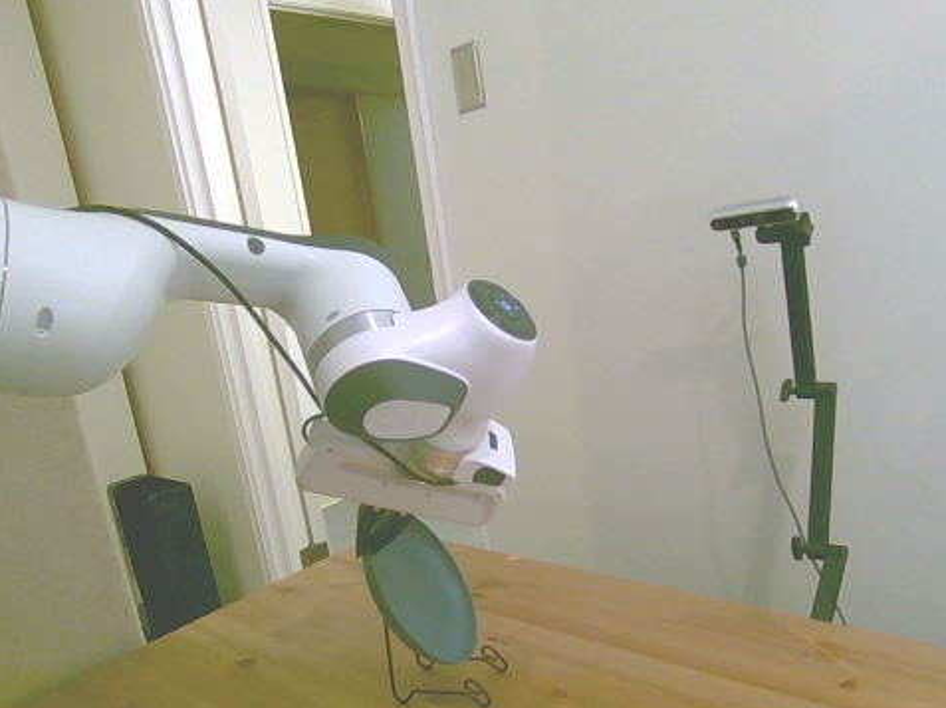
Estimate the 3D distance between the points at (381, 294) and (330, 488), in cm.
21.3
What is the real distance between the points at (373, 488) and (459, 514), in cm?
9.2
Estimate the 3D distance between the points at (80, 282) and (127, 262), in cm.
3.7
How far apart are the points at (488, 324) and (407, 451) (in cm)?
14.9
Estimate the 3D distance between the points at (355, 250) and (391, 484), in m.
0.222
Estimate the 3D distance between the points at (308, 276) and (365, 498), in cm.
22.8
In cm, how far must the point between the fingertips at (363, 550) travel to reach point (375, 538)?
3.7
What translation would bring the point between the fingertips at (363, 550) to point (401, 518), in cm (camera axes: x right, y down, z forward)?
4.7, -3.9, -5.0
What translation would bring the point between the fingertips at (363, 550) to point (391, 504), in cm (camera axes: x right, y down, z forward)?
4.1, -5.5, -7.9
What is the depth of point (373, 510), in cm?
77.4
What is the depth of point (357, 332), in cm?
57.8
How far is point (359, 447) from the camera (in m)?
0.699
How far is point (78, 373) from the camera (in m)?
0.446
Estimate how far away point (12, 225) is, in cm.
41.5
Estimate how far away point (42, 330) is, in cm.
41.9
